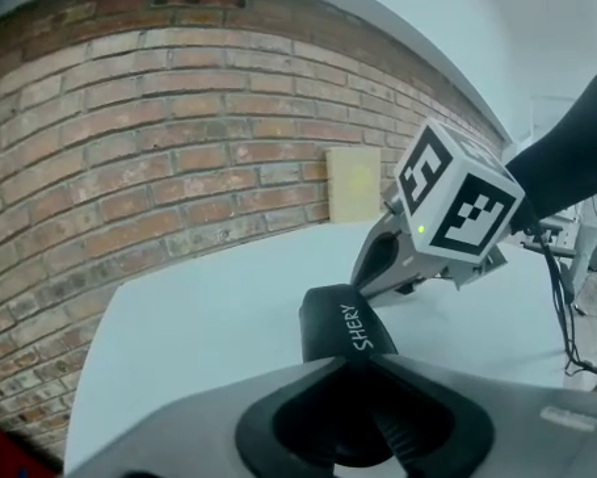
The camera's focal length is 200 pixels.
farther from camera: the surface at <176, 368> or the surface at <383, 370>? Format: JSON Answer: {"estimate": "surface at <176, 368>"}
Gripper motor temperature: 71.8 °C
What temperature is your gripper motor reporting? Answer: My gripper motor is reporting 71.8 °C.
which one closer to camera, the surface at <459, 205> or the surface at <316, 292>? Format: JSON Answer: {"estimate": "surface at <459, 205>"}
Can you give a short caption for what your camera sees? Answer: Two grippers meeting over a white table
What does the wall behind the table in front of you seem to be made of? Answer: It seems to be made of reddish-brown bricks with mortar between them.
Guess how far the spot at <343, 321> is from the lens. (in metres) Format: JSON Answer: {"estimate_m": 0.134}
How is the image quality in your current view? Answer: The picture is fairly soft and slightly hazy, with wide-angle distortion that makes straight lines look curved.
